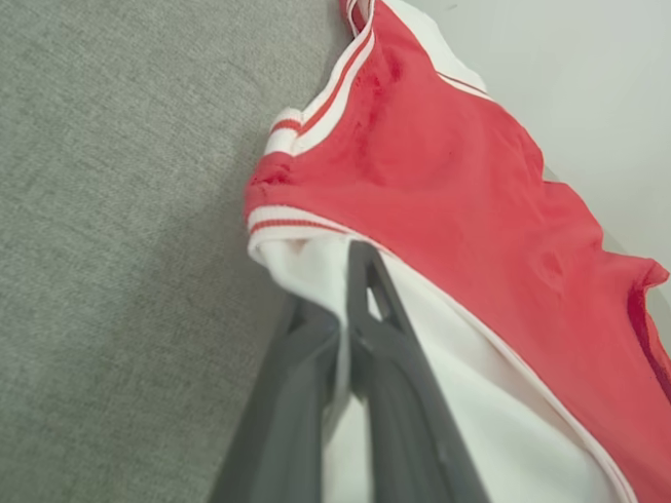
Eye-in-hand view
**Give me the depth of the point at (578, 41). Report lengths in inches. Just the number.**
23.9

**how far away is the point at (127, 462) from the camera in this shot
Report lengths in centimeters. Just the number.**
12.3

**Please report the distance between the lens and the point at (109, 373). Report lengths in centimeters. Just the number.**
12.7

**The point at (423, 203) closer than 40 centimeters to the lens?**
yes

